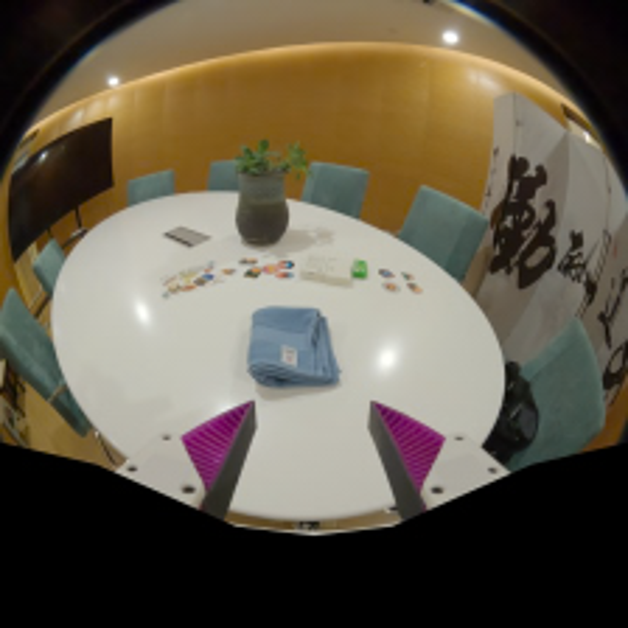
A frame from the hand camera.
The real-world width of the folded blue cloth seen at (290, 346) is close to 160 mm.
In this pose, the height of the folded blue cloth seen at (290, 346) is 62 mm.
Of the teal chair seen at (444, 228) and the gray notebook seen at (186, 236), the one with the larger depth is the teal chair.
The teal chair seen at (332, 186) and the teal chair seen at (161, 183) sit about 1539 mm from each other.
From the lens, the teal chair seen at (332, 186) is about 1607 mm away.
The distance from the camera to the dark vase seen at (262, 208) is 777 mm.
